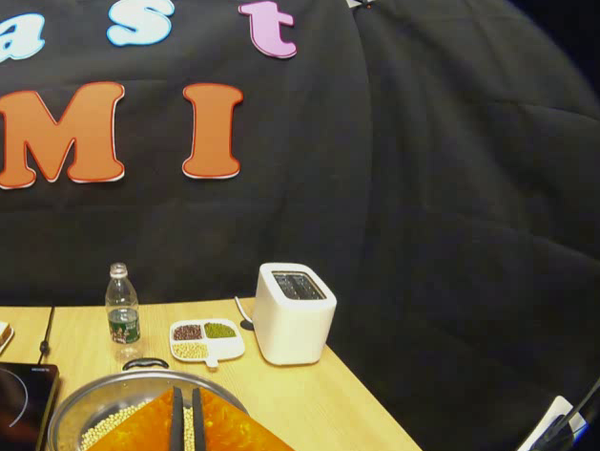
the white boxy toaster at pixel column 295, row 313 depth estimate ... 497 mm
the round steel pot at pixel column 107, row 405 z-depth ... 284 mm
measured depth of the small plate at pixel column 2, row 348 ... 322 mm
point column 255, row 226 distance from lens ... 858 mm
